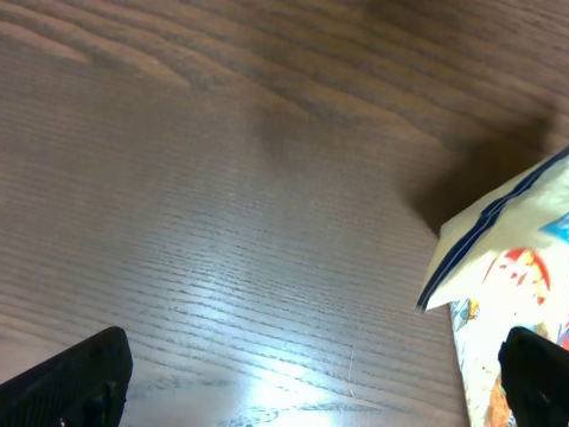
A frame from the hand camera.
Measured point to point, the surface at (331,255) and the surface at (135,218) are 12.6cm apart.
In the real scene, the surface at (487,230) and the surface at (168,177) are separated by 18.4cm, point to point.
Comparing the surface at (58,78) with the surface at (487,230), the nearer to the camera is the surface at (487,230).
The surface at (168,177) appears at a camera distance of 24.6cm.
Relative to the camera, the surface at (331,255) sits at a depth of 24.8cm.
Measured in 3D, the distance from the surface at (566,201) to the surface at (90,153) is 26.4cm.
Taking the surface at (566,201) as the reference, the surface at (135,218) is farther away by 7.9cm.
